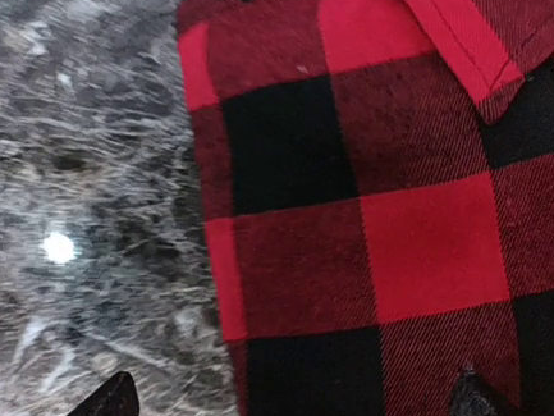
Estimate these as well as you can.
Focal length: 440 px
depth of the spot at (430, 113)	0.11 m
camera range to the spot at (127, 3)	0.16 m
the spot at (407, 222) ↔ the spot at (44, 343) distance	0.13 m
farther one between the spot at (90, 320) and the spot at (407, 222)	the spot at (90, 320)
distant one of the spot at (346, 168), the spot at (44, 343)	the spot at (44, 343)
distance camera to the spot at (415, 85)	0.11 m
